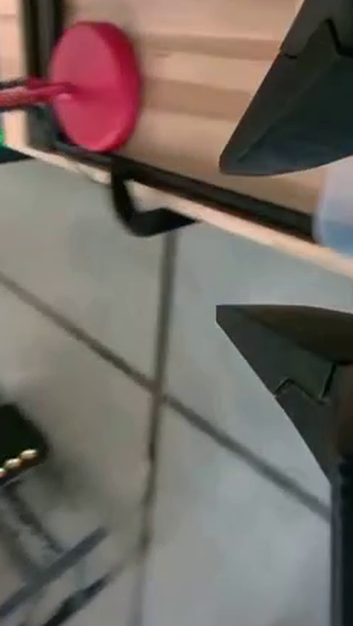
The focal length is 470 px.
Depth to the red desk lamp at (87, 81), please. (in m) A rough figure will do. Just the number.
0.5
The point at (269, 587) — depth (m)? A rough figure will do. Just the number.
2.1
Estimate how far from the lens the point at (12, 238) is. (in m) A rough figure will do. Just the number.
2.9
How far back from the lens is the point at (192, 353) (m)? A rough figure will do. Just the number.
2.0
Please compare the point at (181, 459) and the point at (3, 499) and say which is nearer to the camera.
point at (181, 459)
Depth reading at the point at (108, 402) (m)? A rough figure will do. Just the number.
2.7
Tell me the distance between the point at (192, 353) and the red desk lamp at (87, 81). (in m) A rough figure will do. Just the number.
1.6
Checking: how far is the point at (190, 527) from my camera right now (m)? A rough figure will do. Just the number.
2.5
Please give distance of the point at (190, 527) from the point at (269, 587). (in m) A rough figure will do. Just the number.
0.5
